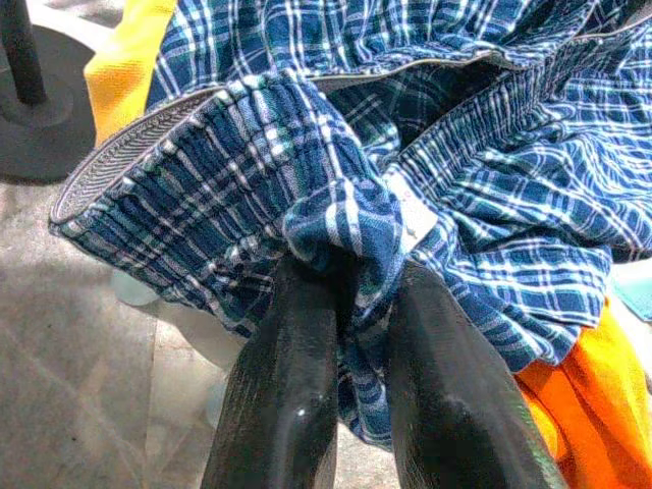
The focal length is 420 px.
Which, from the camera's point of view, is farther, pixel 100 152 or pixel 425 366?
pixel 100 152

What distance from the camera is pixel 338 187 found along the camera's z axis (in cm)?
7.3

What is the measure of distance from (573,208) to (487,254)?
4.4cm

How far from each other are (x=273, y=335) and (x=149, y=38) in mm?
145

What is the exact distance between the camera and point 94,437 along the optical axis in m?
0.619

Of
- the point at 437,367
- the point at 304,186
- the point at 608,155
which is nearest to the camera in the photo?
the point at 437,367

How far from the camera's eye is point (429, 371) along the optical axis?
6.0 cm

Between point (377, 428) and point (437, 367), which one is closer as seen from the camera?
point (437, 367)

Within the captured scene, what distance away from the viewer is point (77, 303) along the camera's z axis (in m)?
0.664

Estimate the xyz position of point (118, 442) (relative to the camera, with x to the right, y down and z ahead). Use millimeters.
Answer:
(-321, 299, 628)

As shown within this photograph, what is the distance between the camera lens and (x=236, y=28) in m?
0.160

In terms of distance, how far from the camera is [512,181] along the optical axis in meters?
0.185

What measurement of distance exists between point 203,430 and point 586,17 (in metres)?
0.715

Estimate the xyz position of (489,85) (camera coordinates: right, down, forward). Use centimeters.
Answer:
(7.1, -7.1, 18.0)

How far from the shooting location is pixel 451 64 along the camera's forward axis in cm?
16.0

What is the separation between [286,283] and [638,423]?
7.92 inches

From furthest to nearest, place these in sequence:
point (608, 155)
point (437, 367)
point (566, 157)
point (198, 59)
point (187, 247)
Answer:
1. point (608, 155)
2. point (566, 157)
3. point (198, 59)
4. point (187, 247)
5. point (437, 367)

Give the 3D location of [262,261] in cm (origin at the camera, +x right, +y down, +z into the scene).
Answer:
(-1.7, 0.4, 10.4)

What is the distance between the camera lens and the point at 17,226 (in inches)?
26.04

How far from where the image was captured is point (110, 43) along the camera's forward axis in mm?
164

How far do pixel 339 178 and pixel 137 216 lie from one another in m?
0.054

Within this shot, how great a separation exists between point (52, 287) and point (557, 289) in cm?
72.3

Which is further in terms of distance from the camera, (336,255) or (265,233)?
(265,233)
